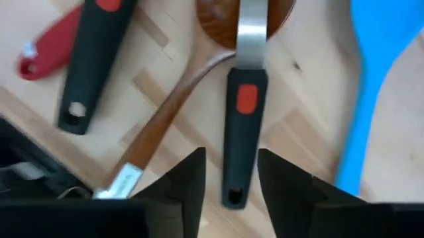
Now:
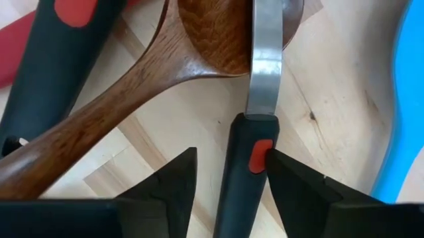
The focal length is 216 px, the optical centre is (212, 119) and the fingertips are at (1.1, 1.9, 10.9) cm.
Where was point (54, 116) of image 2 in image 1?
[99, 84]
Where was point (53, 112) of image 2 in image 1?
[97, 81]
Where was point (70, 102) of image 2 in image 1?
[108, 73]
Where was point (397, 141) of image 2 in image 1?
[365, 75]
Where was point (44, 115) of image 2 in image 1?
[92, 83]
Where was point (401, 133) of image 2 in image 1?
[367, 68]
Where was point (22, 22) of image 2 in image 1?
[71, 15]
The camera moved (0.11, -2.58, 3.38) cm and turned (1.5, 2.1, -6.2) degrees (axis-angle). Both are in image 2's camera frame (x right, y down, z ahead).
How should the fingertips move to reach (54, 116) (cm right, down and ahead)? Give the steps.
Match in image 1: (99, 84)
Lens distortion: small
With the camera's turn undone = (99, 84) rotated by (-1.5, -2.1, 6.2) degrees = (94, 77)
Disparity in x = 94 − 54 = 40 px
Pixels from centre = 94 − 212 = -118 px
Depth = (focal length × move right − pixels from centre × move ahead) / disparity = (216 × 0.11 − (-118) × 3.38) / 40 = (23.76 − (-398.84)) / 40 = 422.6 / 40 = 10.6 cm
Right of the camera = (x − centre x) × depth / focal length = (54 − 212) × 10.6 / 216 = -7.8 cm
Down from the camera = (y − centre y) × depth / focal length = (116 − 119) × 10.6 / 216 = -0.1 cm
Offset = (right, down, depth) − fingertips = (-7.8, -0.1, 10.6) − (1.1, 1.9, 10.9) = (-8.9, -2.0, -0.3) cm
Between the fingers? no
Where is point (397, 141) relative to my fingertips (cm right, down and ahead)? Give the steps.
Match in image 1: (365, 75)
Lens distortion: small
With the camera's turn undone = (365, 75) rotated by (-1.5, -2.1, 6.2) degrees = (356, 98)
Disparity in y = 98 − 141 = -43 px
Pixels from centre = 98 − 119 = -21 px
Depth = (focal length × move down − pixels from centre × move ahead) / disparity = (216 × (-2.58) − (-21) × 3.38) / (-43) = (-557.28 − (-70.98)) / (-43) = -486.3 / (-43) = 11.3 cm
Right of the camera = (x − centre x) × depth / focal length = (397 − 212) × 11.3 / 216 = 9.7 cm
Down from the camera = (y − centre y) × depth / focal length = (141 − 119) × 11.3 / 216 = 1.2 cm
Offset = (right, down, depth) − fingertips = (9.7, 1.2, 11.3) − (1.1, 1.9, 10.9) = (8.6, -0.7, 0.4) cm
Between the fingers? no
